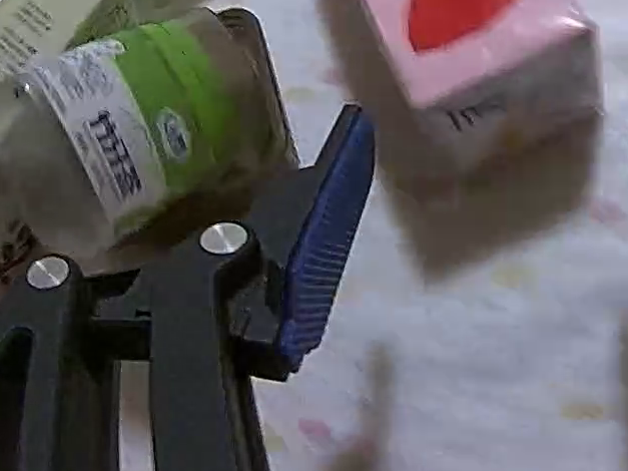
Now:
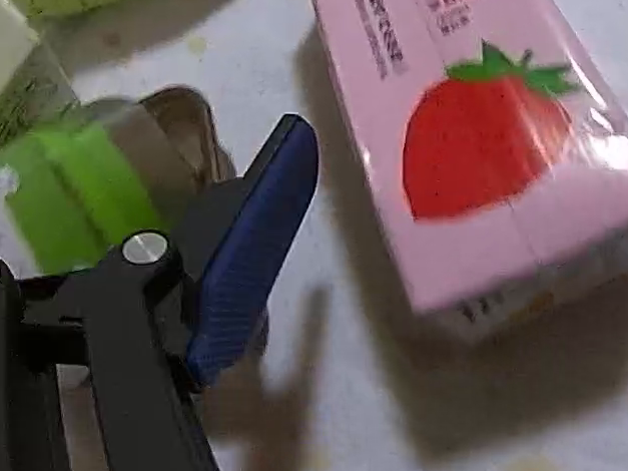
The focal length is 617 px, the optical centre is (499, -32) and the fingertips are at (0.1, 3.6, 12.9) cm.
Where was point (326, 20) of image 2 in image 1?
out of view
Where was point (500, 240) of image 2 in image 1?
[474, 57]
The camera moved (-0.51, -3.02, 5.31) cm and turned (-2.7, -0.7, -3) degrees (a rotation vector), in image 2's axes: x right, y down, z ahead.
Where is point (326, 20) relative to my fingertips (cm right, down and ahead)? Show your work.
Match in image 1: out of view, so can't triangulate
Depth by eye ≈ 13.6 cm
Right of the camera = (x - centre x) · depth / focal length = (326 - 499) · 13.6 / 617 = -3.8 cm
Down from the camera = (y - centre y) · depth / focal length = (20 - (-32)) · 13.6 / 617 = 1.1 cm
From the fingertips = (right, down, depth) - fingertips = (-3.8, 1.1, 13.6) - (0.1, 3.6, 12.9) = (-3.9, -2.5, 0.7) cm
Between the fingers? no
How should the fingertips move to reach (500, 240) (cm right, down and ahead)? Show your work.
Match in image 1: (474, 57)
Lens distortion: too large to triangulate
Depth by eye ≈ 9.5 cm
Right of the camera ≈ 0.0 cm
Down from the camera ≈ 4.5 cm
From the fingertips = (right, down, depth) - fingertips = (0.0, 4.5, 9.5) - (0.1, 3.6, 12.9) = (-0.1, 0.9, -3.4) cm
Between the fingers? maybe
